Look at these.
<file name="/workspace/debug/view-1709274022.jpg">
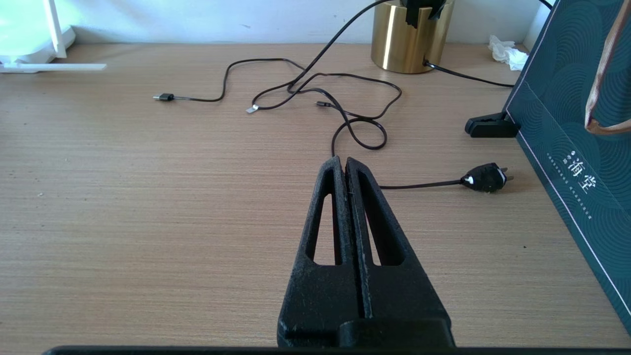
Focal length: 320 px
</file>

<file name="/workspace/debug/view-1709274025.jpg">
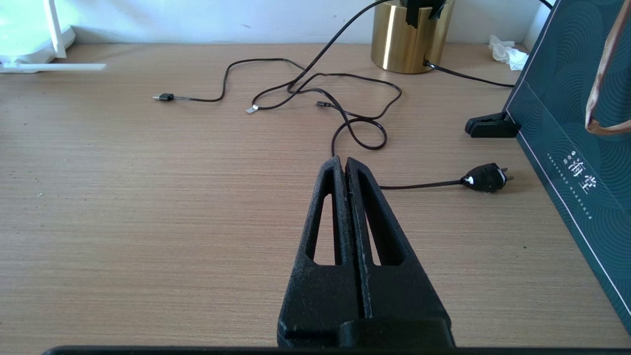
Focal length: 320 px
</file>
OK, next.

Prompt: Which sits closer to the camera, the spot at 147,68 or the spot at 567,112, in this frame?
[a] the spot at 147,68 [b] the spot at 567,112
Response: b

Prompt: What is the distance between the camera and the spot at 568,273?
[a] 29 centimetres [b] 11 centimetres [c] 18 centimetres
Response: a

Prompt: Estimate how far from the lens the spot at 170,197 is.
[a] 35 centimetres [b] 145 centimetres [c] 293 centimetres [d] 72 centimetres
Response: a

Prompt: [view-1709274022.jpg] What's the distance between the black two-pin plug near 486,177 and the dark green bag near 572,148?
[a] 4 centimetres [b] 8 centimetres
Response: b

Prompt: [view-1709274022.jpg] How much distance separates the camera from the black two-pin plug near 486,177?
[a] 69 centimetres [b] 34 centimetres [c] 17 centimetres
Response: b

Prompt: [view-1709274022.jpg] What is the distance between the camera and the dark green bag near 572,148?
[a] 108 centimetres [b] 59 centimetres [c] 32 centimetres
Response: c

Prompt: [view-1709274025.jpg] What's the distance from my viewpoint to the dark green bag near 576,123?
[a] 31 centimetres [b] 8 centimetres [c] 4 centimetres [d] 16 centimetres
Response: a

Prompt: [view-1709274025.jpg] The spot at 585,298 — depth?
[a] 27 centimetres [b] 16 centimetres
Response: a

